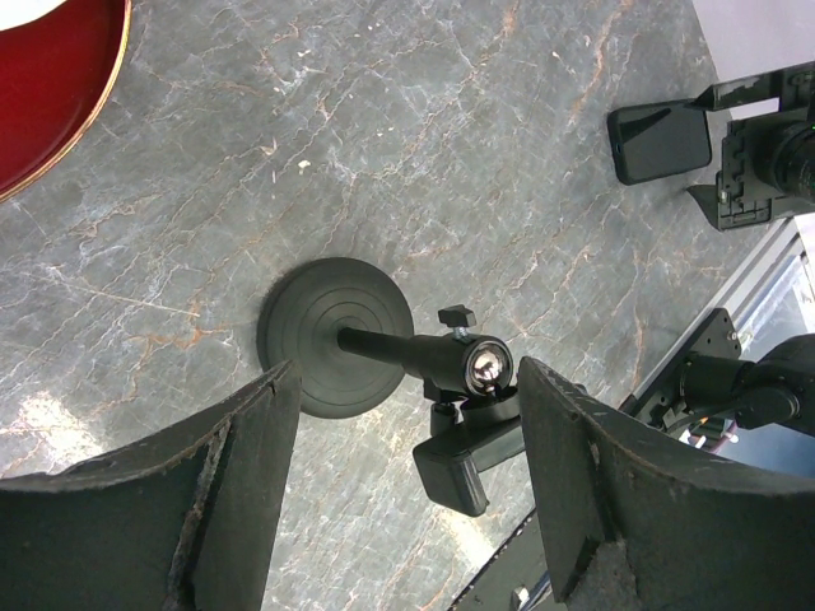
The depth of the red plate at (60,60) is 26.7 cm.
In this image, the red plate sits on the gripper's left.
